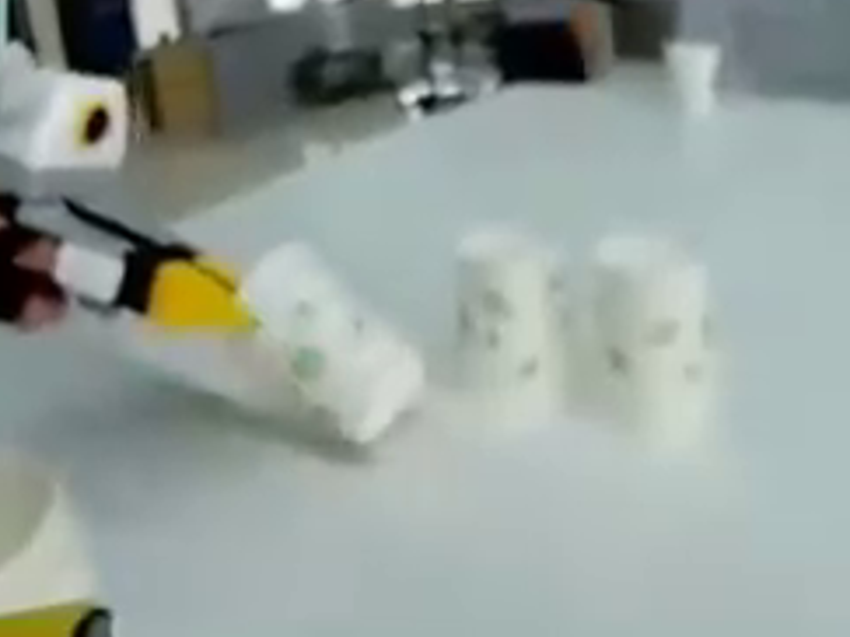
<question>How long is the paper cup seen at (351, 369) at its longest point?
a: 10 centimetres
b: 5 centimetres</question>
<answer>a</answer>
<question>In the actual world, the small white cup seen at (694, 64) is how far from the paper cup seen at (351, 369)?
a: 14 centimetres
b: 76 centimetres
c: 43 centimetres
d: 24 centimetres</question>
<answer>b</answer>
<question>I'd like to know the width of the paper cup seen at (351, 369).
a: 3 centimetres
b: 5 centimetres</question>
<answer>b</answer>
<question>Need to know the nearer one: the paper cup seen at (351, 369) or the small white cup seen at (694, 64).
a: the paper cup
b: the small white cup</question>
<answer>a</answer>
